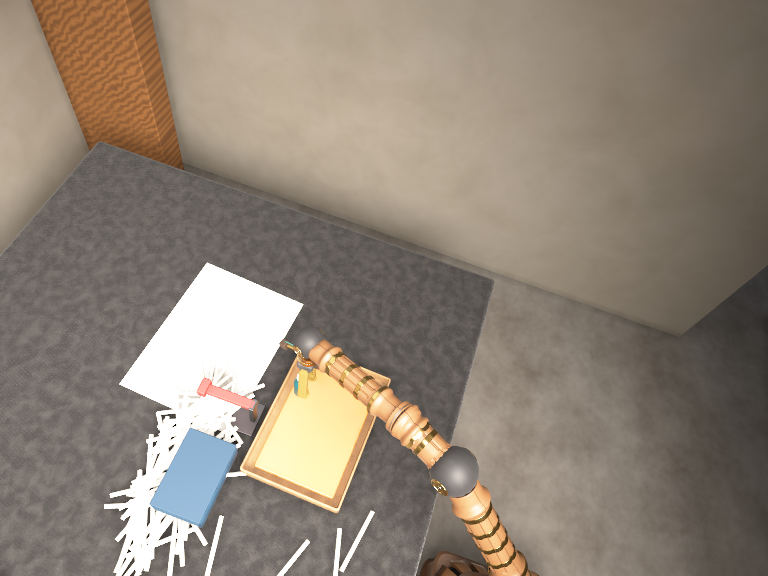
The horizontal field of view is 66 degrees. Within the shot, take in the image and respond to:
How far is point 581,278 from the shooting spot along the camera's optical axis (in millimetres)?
3442

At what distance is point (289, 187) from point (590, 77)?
1867mm

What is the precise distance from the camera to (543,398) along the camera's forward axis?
3.252m

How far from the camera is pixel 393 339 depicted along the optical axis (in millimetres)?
2502

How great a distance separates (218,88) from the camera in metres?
3.147

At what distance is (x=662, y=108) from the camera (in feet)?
8.011

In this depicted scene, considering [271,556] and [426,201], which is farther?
[426,201]

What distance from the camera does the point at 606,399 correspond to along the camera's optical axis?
330.2 centimetres

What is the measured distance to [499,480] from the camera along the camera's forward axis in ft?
9.788

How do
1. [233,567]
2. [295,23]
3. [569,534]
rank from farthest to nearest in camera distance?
[569,534]
[295,23]
[233,567]

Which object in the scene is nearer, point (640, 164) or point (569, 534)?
point (640, 164)

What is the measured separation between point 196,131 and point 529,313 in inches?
87.67

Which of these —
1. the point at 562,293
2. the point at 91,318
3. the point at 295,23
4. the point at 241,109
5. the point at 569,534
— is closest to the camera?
the point at 91,318

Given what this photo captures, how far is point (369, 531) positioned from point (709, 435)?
2185mm

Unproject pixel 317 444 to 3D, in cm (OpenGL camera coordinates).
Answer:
(-24.6, -57.8, -220.2)

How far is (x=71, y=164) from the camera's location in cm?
336.7

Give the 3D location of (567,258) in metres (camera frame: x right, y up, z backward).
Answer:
(1.029, 0.165, -3.344)

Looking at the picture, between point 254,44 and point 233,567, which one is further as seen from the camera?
point 254,44

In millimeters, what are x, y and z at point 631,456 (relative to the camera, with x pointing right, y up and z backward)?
(1306, -889, -3147)

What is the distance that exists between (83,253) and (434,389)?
1.575 metres

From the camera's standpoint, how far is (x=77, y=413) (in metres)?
2.167

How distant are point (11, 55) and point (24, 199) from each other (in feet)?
2.426

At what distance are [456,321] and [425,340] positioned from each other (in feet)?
0.570
